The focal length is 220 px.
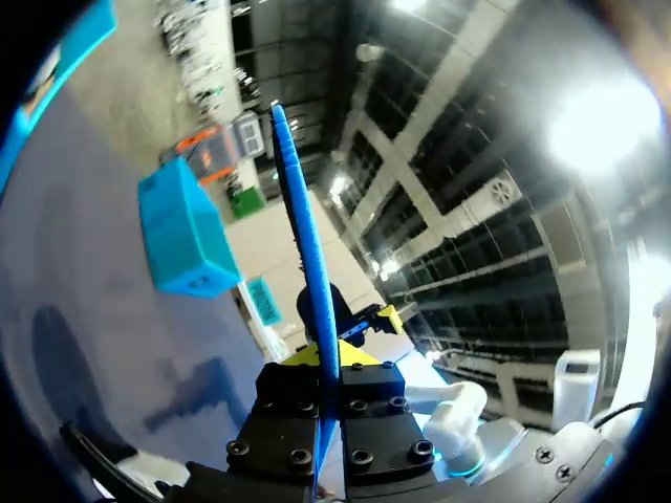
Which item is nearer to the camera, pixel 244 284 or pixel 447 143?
pixel 244 284

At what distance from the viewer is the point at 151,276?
14.10 inches

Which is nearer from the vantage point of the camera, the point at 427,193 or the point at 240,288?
the point at 240,288

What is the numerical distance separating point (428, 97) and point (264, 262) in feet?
14.475

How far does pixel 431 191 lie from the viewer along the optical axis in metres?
4.829

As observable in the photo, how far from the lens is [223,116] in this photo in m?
4.812

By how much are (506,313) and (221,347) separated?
5.865 meters

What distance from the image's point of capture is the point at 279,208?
9.243ft

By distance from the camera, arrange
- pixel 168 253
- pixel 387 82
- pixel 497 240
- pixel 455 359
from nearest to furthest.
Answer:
pixel 168 253 < pixel 497 240 < pixel 387 82 < pixel 455 359

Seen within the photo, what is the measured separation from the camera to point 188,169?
0.485m

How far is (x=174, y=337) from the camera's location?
0.351 meters

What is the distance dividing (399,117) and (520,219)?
3.709 m

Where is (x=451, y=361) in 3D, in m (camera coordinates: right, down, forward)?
(3.935, 3.495, 6.077)

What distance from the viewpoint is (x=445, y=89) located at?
2943 millimetres

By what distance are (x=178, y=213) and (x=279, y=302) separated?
203.1cm

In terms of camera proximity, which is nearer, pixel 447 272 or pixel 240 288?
pixel 240 288

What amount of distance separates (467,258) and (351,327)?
222.45 inches

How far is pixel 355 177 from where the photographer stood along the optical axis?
7.234 m

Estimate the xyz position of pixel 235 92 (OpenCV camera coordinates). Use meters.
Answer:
(-2.715, -4.528, 4.424)

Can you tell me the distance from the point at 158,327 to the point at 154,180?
14.03 inches

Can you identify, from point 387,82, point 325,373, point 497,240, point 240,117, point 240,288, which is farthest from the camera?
point 387,82

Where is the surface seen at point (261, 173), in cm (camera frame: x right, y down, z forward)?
(-253.2, -292.2, 710.7)

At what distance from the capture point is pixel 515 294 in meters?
3.744
